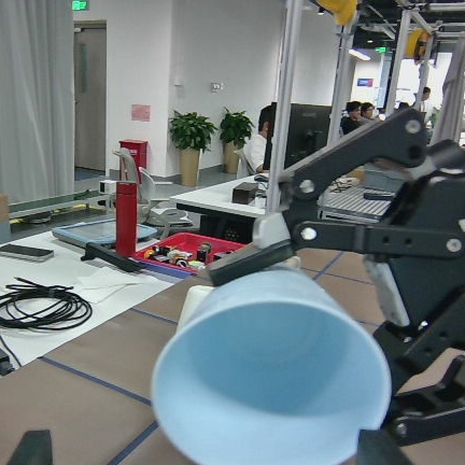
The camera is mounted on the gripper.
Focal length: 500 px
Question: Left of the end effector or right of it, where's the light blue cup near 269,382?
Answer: Should be right.

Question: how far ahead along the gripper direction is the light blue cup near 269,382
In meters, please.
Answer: 0.071 m in the pointing direction.

